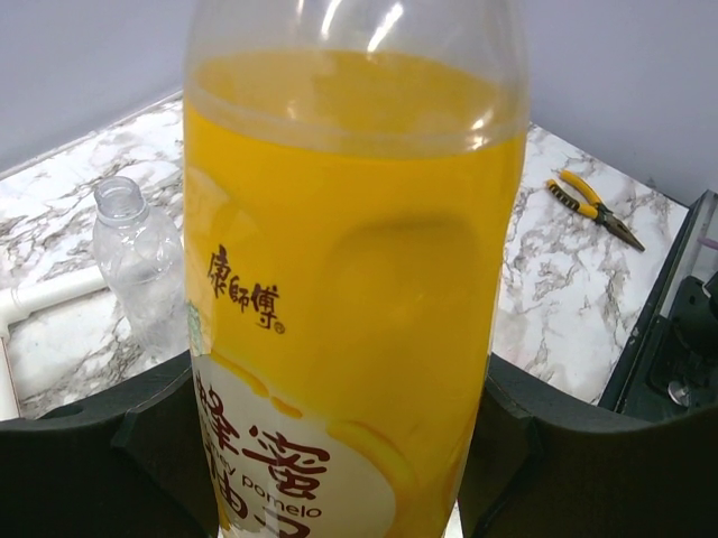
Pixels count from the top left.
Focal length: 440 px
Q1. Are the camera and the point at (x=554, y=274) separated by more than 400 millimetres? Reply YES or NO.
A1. YES

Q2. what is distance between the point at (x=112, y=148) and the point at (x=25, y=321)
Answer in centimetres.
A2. 26.5

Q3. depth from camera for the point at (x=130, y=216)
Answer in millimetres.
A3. 291

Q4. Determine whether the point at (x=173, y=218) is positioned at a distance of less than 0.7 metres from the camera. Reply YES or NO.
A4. YES

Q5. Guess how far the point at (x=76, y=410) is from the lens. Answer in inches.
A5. 3.0

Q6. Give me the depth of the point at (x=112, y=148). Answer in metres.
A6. 0.589

